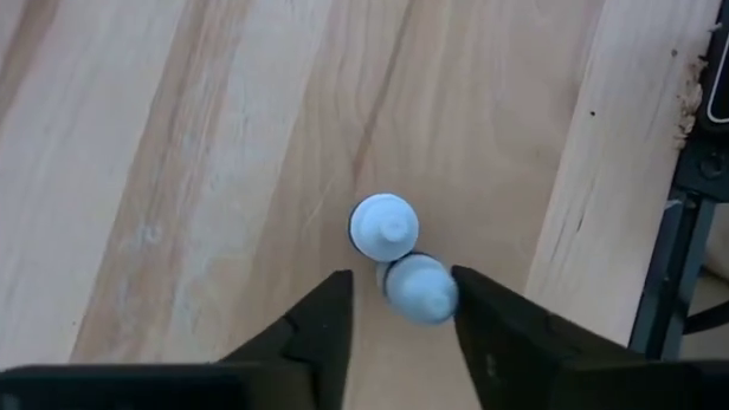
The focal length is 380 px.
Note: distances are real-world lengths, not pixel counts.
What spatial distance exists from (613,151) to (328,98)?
0.102m

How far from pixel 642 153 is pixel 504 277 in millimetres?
68

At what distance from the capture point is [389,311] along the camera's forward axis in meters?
0.125

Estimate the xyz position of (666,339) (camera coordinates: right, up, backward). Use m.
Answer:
(0.109, -0.049, -0.136)

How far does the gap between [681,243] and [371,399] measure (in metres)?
0.123

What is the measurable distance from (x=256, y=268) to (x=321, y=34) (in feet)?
0.259

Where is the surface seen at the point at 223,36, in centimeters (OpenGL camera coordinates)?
(-4.5, 5.4, -12.3)

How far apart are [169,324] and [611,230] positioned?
15.1 centimetres

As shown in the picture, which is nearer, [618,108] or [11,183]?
[11,183]

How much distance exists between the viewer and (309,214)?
0.124 metres

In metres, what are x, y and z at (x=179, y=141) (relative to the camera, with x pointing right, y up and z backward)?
(-0.058, 0.020, -0.120)

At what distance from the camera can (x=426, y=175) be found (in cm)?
12.8

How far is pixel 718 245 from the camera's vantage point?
0.442 feet

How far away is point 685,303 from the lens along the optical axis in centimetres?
13.7

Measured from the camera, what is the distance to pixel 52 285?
115 mm

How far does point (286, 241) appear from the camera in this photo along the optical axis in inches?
4.83

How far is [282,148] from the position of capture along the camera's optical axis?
12.3 centimetres

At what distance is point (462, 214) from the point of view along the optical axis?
129 millimetres

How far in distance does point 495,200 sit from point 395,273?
56mm
